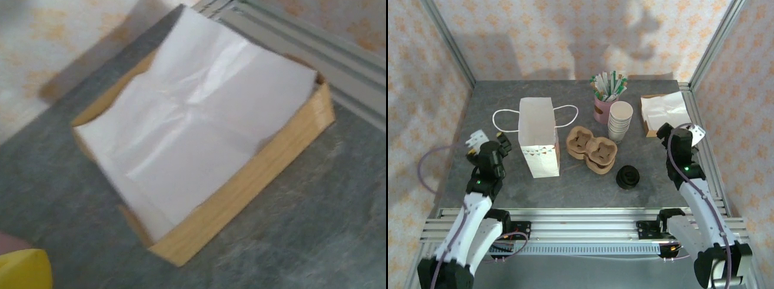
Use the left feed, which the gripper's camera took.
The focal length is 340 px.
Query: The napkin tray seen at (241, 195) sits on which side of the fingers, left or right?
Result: Right.
